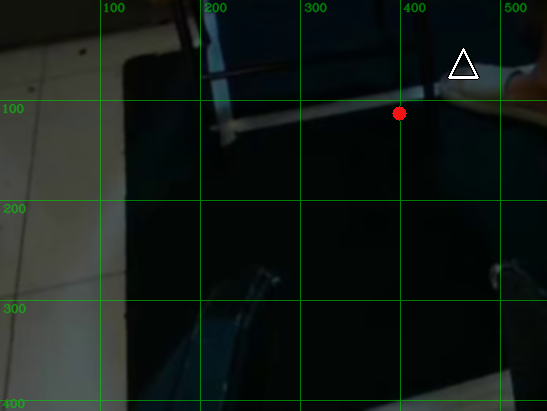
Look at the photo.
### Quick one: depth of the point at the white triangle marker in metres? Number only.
1.252

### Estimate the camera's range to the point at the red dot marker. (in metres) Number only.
1.177

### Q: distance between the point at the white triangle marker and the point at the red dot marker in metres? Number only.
0.200

